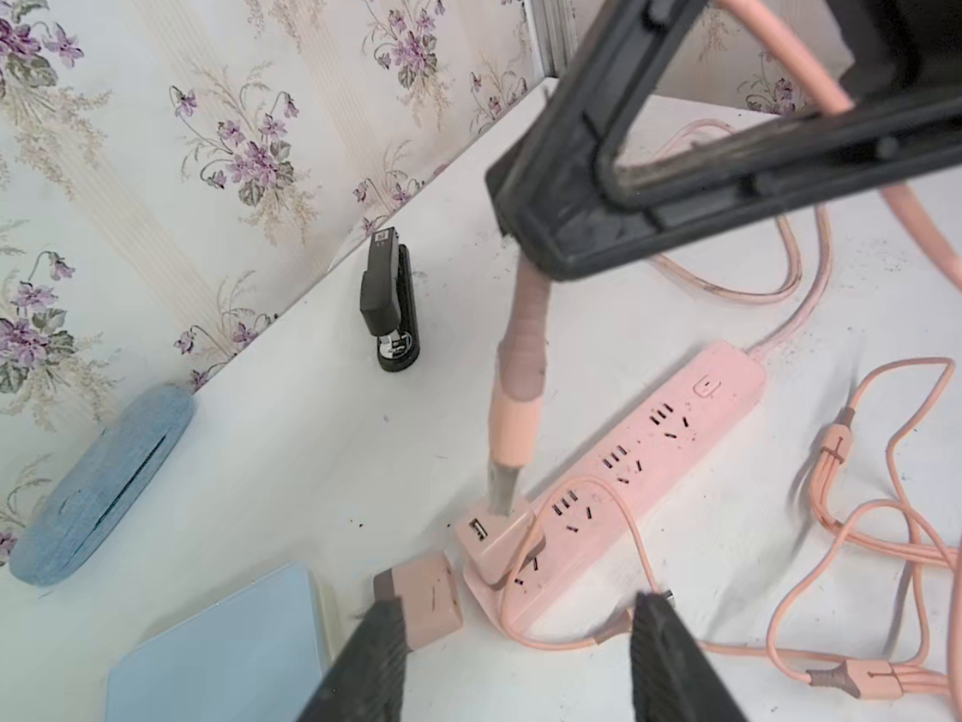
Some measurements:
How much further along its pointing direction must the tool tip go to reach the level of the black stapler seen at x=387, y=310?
34.8 centimetres.
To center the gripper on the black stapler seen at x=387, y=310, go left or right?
Left.
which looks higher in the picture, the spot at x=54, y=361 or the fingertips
The spot at x=54, y=361.
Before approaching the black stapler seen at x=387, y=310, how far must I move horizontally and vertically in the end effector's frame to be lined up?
Left by 10.8 centimetres, down by 13.1 centimetres.
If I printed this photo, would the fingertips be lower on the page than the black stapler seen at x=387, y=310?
Yes.
